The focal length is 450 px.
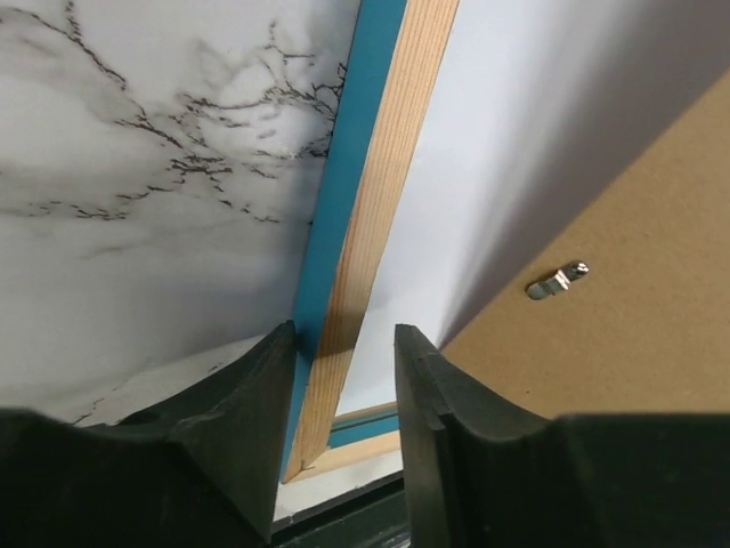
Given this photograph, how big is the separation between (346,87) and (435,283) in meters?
0.091

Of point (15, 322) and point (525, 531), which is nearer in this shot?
point (525, 531)

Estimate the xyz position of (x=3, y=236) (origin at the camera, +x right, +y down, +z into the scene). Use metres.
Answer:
(-0.083, -0.010, 0.101)

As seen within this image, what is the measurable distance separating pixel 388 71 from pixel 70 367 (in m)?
0.119

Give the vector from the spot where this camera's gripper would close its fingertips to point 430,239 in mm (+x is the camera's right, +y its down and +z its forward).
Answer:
(30, -34, 22)

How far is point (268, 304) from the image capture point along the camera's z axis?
149 mm

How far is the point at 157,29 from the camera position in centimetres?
9.5

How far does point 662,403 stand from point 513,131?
117mm

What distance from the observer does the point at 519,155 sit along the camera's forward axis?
0.563 feet

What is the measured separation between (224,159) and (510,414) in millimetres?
92

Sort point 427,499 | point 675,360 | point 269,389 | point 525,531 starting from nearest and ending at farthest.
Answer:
1. point 525,531
2. point 427,499
3. point 269,389
4. point 675,360

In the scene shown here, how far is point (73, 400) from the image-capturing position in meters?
0.131

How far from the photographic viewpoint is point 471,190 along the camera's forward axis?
169mm

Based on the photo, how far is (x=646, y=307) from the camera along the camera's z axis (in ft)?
0.538

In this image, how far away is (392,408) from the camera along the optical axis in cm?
22.0

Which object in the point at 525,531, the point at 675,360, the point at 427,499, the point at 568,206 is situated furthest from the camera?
the point at 568,206

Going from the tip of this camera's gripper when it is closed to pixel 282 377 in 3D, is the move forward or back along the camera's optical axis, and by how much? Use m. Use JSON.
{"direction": "back", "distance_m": 0.032}

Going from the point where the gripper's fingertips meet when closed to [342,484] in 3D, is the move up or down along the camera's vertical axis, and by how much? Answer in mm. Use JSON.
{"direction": "down", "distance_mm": 90}

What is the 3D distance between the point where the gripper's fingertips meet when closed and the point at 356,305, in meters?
0.010

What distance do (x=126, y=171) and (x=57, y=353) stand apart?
5.6 centimetres

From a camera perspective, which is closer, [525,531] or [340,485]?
[525,531]

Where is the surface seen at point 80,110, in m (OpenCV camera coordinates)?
(-0.062, -0.037, 0.096)

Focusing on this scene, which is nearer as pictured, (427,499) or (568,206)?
(427,499)

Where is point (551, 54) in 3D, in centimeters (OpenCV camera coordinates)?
(6.4, -7.8, 15.3)

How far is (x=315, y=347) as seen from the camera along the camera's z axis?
0.495ft

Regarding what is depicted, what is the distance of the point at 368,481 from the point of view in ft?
0.814

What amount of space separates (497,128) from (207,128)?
0.329 feet
